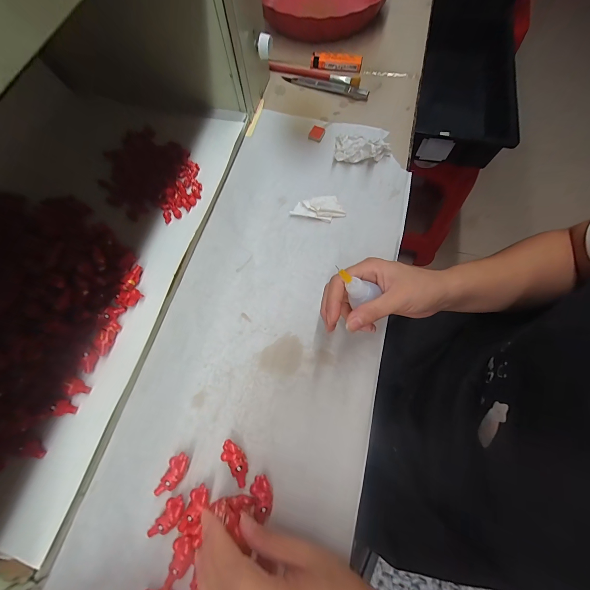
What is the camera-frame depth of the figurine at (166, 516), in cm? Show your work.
Opposite edges: (180, 494), (154, 536)
Real span parallel to the image plane: about 4.4 cm
Span in pixels = sqrt((180 - 154)^2 + (536 - 494)^2) = 49 px
Focal length: about 280 px
Depth = focal length * real span / span in pixels = 280 * 4.4 / 49 = 25.1 cm
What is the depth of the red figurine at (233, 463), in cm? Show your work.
Opposite edges: (227, 439), (243, 488)
Real span parallel to the image plane: about 4.9 cm
Span in pixels = sqrt((243 - 227)^2 + (488 - 439)^2) = 52 px
Depth = focal length * real span / span in pixels = 280 * 4.9 / 52 = 26.4 cm
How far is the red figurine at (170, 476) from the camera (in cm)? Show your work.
Opposite edges: (180, 452), (159, 495)
Real span parallel to the image plane: about 4.5 cm
Span in pixels = sqrt((180 - 159)^2 + (495 - 452)^2) = 48 px
Depth = focal length * real span / span in pixels = 280 * 4.5 / 48 = 26.2 cm
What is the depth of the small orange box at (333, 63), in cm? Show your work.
Opposite edges: (310, 59), (362, 63)
Real span parallel to the image plane: about 8.1 cm
Span in pixels = sqrt((362 - 310)^2 + (63 - 59)^2) = 52 px
Depth = focal length * real span / span in pixels = 280 * 8.1 / 52 = 43.6 cm
